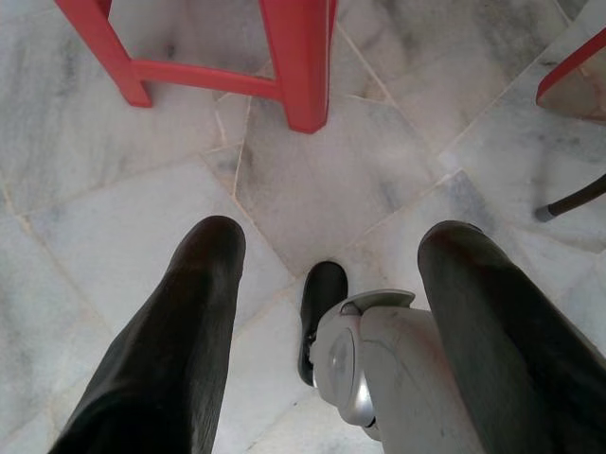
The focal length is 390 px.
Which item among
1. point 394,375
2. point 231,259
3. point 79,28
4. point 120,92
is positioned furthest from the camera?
point 120,92

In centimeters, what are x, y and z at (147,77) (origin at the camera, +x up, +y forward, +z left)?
(20.8, 53.9, 22.6)

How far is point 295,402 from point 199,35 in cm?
63.8

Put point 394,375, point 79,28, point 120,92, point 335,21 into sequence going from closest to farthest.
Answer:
point 394,375 < point 79,28 < point 120,92 < point 335,21

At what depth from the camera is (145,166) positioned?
2.110 ft

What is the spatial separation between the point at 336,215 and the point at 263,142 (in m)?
0.174

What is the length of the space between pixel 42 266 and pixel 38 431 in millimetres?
268

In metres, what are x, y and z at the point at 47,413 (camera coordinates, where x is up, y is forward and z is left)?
(-0.310, 0.618, 0.423)

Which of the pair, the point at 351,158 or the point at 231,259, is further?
the point at 351,158

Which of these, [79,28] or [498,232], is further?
[498,232]

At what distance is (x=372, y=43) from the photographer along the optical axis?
66.8 cm

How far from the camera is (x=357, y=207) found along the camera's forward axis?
0.649m

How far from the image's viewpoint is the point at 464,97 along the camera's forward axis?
66.5cm

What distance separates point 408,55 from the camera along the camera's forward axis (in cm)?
66.8

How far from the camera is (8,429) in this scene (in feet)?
2.021

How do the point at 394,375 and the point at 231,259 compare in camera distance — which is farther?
the point at 394,375

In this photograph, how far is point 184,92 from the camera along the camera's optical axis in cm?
65.0

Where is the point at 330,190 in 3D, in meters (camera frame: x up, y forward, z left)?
(0.057, 0.649, -0.040)

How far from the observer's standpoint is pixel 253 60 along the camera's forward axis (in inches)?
25.76

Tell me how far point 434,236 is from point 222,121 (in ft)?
1.981

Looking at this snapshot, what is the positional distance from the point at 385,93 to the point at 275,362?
0.492 meters

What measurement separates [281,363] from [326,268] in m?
0.173

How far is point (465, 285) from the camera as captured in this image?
0.261 ft
